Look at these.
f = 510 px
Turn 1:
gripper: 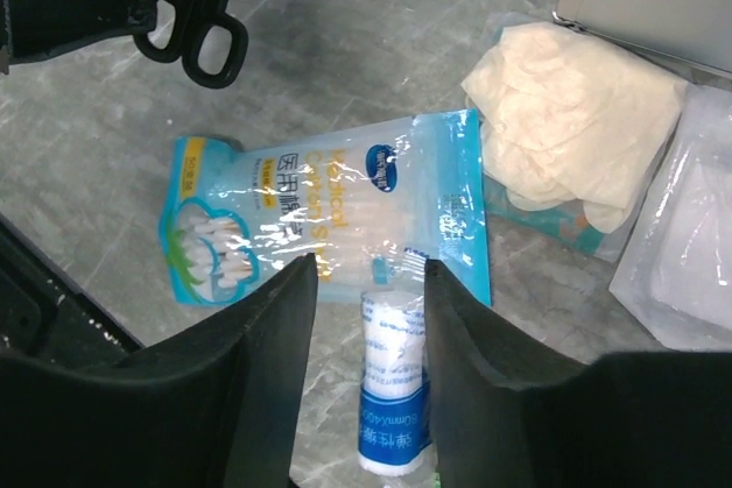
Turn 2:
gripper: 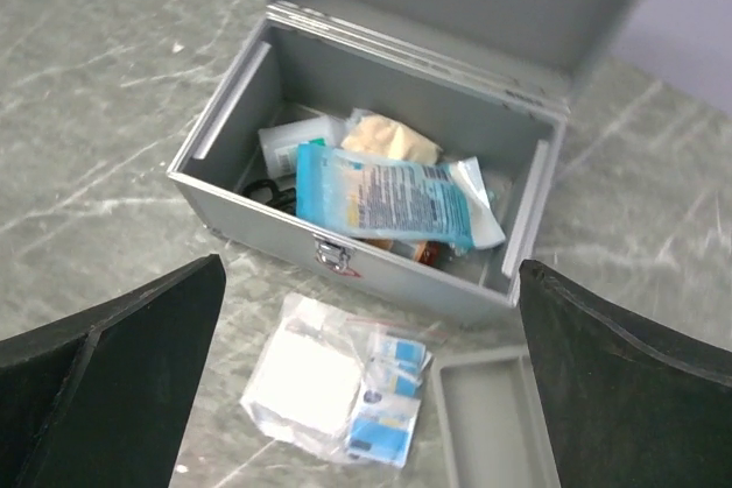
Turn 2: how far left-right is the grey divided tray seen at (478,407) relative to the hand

Right: 3.2 in

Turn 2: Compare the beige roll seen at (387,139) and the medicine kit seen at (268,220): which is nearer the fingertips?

The medicine kit

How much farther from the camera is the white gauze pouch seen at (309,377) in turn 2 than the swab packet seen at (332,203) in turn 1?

6.1 in

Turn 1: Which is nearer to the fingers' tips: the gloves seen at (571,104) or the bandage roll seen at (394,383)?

The bandage roll

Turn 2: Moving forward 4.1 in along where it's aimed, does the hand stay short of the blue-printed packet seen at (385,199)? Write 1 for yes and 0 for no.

1

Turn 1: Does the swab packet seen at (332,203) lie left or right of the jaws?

Left

